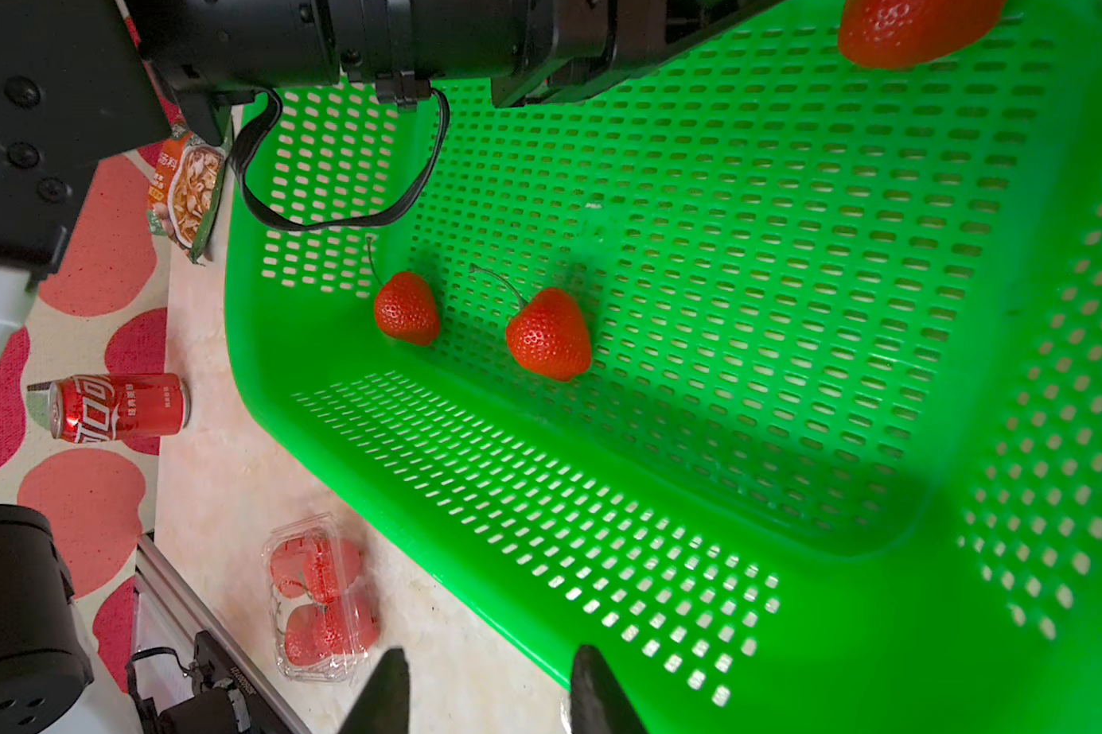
Need depth of the red soda can from the camera.
52.9 cm
Need depth of the green basket from the camera.
19.2 cm
Need depth of the strawberry near column 403, row 304 from the camera.
31.6 cm
